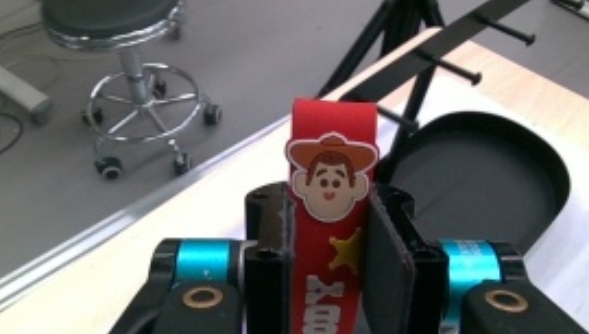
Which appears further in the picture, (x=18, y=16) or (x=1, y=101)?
(x=18, y=16)

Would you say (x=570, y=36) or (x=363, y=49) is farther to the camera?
(x=570, y=36)

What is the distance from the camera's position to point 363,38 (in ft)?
4.723

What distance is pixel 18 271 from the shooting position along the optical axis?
110.5 cm

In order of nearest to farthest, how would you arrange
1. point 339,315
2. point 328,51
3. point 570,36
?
1. point 339,315
2. point 328,51
3. point 570,36

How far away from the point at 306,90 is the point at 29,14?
44.37 inches

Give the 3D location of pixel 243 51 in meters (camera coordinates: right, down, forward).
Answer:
(-0.183, -0.407, 1.709)

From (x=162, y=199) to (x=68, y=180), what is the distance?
28.0cm

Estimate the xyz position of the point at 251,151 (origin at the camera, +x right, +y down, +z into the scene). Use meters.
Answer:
(-0.049, -0.017, 0.539)

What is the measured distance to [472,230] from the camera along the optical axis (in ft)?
1.485

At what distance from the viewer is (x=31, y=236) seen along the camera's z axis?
1173 millimetres

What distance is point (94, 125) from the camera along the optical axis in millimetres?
1241

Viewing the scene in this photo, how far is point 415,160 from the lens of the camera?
50.8cm

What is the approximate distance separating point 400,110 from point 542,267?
23.7 cm

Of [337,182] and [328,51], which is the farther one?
[328,51]

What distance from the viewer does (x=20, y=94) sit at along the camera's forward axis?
55.38 inches

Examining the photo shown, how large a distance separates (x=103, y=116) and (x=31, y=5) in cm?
78.1

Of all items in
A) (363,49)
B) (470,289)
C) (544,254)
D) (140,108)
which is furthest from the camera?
(363,49)

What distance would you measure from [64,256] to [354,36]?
123.9 centimetres

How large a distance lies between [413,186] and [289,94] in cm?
111.3

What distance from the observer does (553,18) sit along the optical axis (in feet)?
6.248

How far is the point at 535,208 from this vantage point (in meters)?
0.472

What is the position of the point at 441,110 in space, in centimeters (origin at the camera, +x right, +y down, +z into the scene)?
(17.3, -6.6, 56.9)
